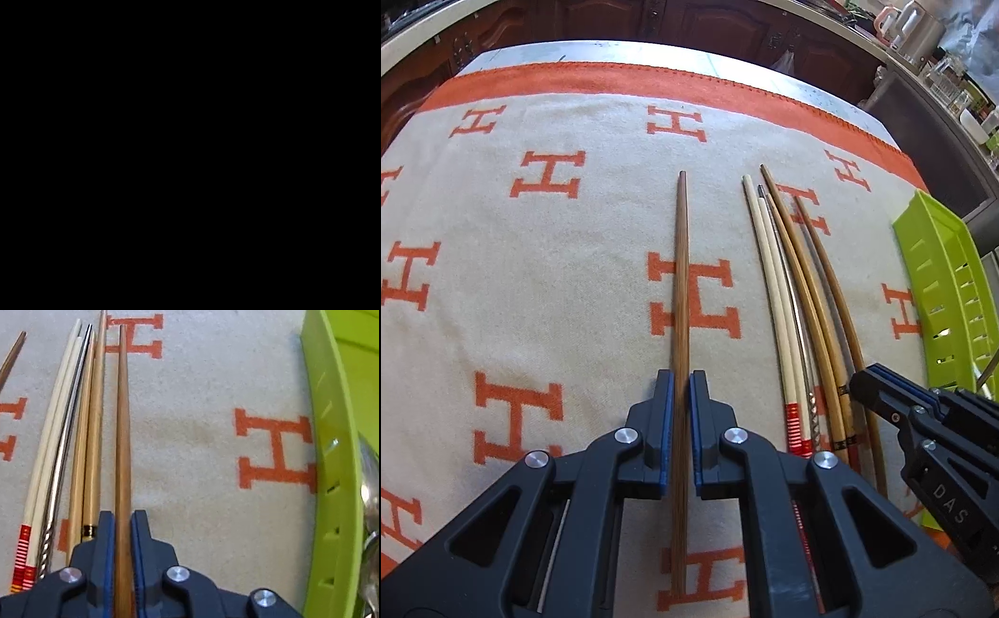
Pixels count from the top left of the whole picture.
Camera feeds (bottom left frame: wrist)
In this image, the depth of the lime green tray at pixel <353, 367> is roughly 0.169m.
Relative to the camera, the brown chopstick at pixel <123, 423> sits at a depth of 0.150m.
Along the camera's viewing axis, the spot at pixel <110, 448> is 0.146m out.
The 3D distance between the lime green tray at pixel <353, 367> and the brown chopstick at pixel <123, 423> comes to 0.162m.
